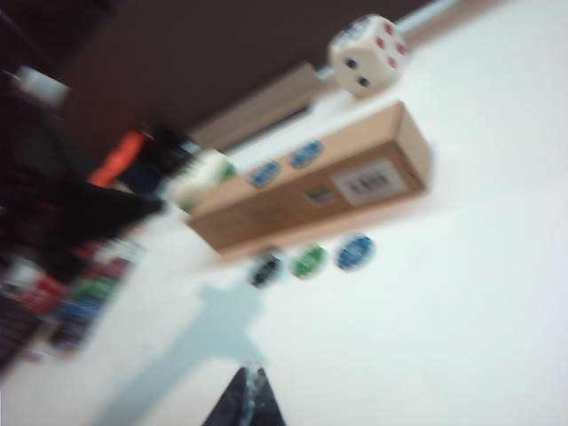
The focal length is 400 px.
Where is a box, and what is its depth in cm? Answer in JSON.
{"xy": [390, 133], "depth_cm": 34.3}
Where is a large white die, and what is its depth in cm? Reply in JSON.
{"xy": [366, 54], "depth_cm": 56.0}
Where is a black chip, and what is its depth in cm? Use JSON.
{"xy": [265, 270], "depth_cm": 43.9}
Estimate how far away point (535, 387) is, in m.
0.20
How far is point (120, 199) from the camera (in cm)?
31.3
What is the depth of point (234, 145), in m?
0.87
